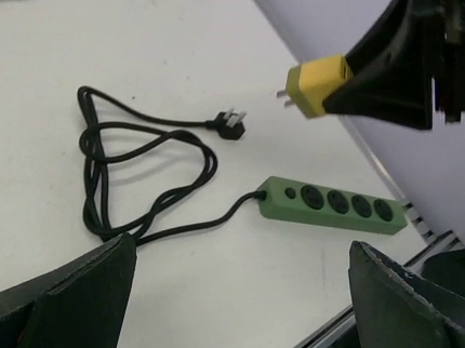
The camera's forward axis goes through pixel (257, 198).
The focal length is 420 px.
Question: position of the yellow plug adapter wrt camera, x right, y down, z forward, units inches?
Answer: [1.6, -3.4, 12.2]

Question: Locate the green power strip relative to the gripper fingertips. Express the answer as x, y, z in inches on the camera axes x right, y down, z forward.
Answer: [2.1, -0.5, 15.0]

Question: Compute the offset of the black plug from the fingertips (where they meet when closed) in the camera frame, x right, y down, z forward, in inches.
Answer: [-1.2, -4.4, 16.0]

